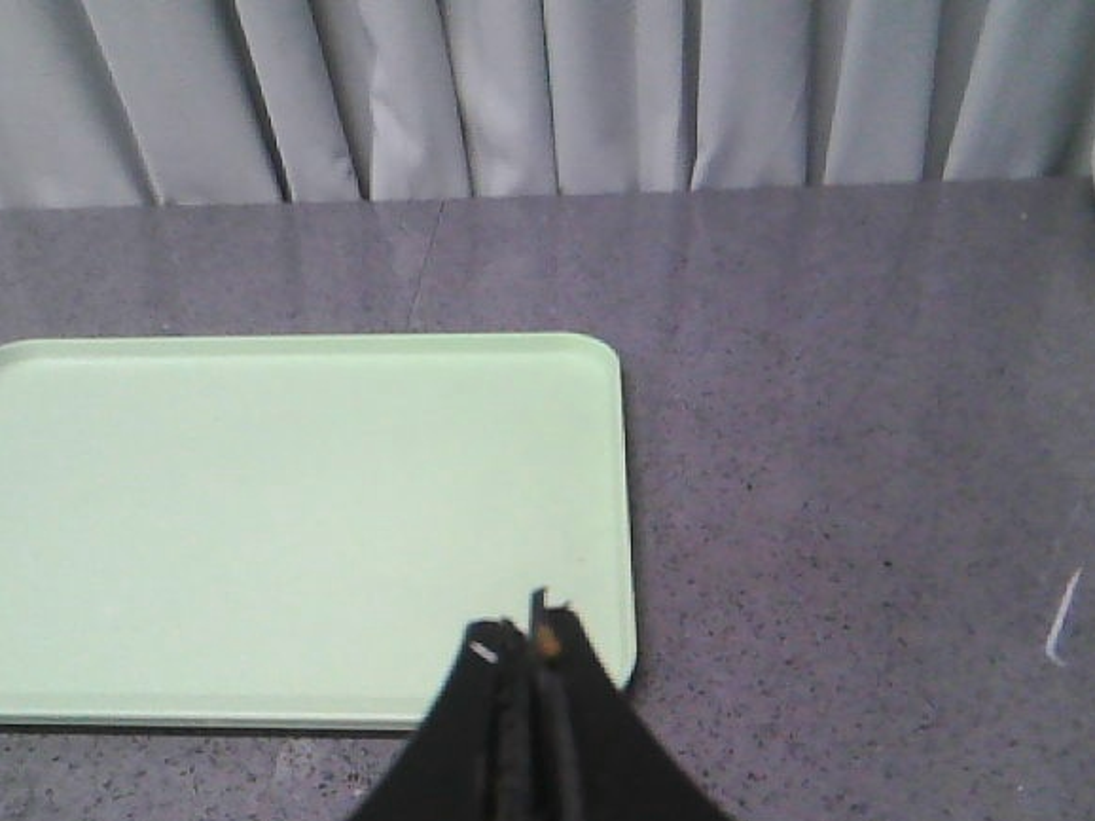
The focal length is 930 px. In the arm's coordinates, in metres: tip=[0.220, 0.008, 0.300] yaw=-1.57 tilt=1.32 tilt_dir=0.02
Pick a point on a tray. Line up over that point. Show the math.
Tray: at (220, 531)
Where the gripper would land: below the image
Gap right in the image ≈ -0.151 m
Gap up in the image ≈ 0.246 m
Image right, in the arm's axes = (cos(yaw), sin(yaw)) = (cos(-1.57), sin(-1.57)) = (0.001, -1.000)
Image up, in the arm's axes = (-sin(yaw), cos(yaw)) = (1.000, 0.001)
Move = gap right × image right + gap up × image up = -0.151 × (0.001, -1.000) + 0.246 × (1.000, 0.001) = (0.246, 0.151) m
New position = tip + move = (0.220, 0.008) + (0.246, 0.151) = (0.466, 0.159) m
Length of the move = √(0.246² + 0.151²) = 0.289 m
Lined up already (within 0.02 m)? 0.289 ≥ 0.02, so no
